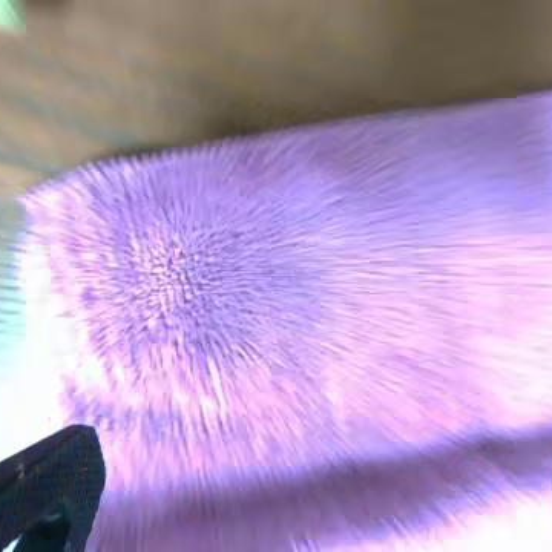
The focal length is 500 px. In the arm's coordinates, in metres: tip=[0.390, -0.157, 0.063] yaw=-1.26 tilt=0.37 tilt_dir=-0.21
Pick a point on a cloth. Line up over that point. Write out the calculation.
Cloth: at (289, 292)
Where the gripper would land: (279, 346)
Offset right in the picture ≈ 0.004 m
Offset up in the picture ≈ 0.019 m
Picture right, in the arm's axes = (cos(yaw), sin(yaw)) = (cos(-1.26), sin(-1.26)) = (0.306, -0.952)
Picture up, in the arm's axes = (-sin(yaw), cos(yaw)) = (0.952, 0.306)
Move = offset right × picture right + offset up × picture up = 0.004 × (0.306, -0.952) + 0.019 × (0.952, 0.306) = (0.019, 0.002) m
Target = tip + move = (0.390, -0.157) + (0.019, 0.002) = (0.409, -0.155) m
Distance to move = √(0.019² + 0.002²) = 0.019 m
Lined up before moving (within 0.02 m)? 0.019 < 0.02, so yes
